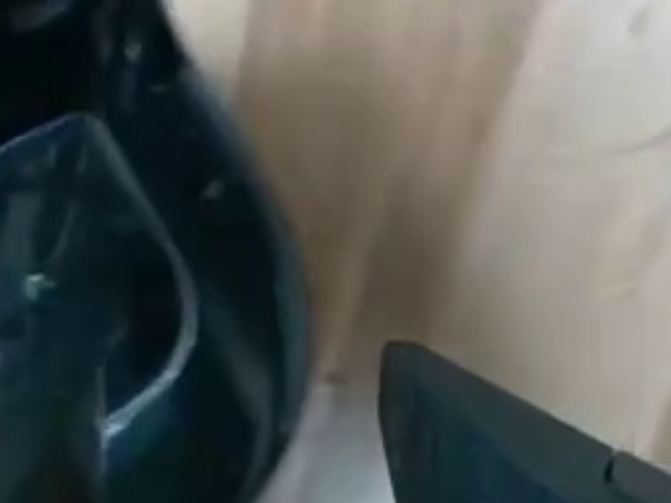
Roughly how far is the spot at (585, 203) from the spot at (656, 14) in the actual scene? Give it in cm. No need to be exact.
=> 3 cm.
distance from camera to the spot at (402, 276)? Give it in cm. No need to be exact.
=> 14 cm.
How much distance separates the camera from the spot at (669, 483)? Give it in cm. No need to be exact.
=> 8 cm.
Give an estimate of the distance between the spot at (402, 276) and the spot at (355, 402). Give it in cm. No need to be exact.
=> 2 cm.
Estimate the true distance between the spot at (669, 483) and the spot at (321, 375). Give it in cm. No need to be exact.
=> 8 cm.
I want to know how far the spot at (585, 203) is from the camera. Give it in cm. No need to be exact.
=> 14 cm.
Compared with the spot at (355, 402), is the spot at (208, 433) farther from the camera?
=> No.
